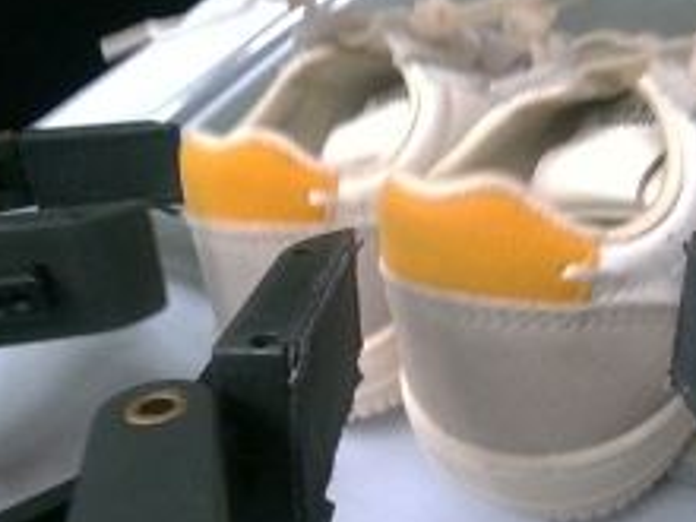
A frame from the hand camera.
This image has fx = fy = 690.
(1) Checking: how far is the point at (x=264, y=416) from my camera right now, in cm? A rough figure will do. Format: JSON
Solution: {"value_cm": 7}
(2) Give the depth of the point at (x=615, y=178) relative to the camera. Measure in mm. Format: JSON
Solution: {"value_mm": 117}
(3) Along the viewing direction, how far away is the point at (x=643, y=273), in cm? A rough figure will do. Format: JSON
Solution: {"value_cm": 9}
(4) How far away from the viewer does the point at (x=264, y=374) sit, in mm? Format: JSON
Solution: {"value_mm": 71}
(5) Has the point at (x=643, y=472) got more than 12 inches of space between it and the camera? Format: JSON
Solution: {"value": false}
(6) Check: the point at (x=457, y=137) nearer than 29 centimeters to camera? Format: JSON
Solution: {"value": true}
